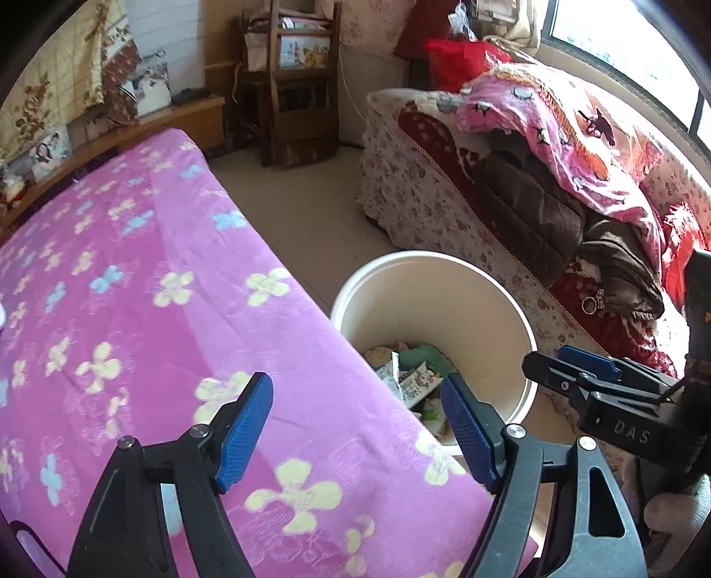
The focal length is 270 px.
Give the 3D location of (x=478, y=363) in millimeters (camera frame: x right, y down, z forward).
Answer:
(208, 97, 419)

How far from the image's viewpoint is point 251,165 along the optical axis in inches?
48.64

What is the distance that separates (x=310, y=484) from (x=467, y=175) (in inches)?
24.17

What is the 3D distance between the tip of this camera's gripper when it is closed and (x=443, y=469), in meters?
0.083

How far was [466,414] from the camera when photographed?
8.6 centimetres

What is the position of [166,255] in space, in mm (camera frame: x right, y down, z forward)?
(-178, -47, 210)

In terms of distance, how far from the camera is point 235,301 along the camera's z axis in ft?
0.625

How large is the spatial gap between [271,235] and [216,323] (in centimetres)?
79.8

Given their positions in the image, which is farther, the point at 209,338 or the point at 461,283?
the point at 461,283

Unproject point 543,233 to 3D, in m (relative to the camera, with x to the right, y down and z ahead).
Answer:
(0.360, -0.138, 0.417)

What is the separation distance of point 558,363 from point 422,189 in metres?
0.641

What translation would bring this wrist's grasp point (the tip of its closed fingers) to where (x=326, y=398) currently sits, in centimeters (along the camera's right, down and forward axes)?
(-1.7, 2.1, 2.6)

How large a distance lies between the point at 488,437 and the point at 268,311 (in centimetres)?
16.1

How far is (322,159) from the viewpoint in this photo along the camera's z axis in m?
1.312

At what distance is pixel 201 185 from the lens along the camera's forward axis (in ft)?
0.949

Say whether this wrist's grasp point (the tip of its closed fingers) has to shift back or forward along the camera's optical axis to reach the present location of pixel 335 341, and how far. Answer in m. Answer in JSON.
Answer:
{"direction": "forward", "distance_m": 0.053}

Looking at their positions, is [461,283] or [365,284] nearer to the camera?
[365,284]

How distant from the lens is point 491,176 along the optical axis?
1.466 ft

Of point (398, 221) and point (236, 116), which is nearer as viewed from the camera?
point (398, 221)

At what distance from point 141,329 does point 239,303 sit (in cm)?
8.6

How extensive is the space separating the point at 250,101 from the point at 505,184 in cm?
143.1

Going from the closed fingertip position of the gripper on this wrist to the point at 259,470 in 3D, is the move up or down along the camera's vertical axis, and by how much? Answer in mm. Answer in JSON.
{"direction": "down", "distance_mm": 57}

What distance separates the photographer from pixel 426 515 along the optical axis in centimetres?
11.7

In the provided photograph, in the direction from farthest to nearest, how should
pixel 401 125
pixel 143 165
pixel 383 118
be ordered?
1. pixel 383 118
2. pixel 401 125
3. pixel 143 165

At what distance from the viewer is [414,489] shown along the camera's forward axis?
5.03 inches

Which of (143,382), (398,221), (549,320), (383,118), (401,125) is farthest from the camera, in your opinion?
(398,221)

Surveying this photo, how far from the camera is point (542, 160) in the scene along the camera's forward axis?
39.4cm
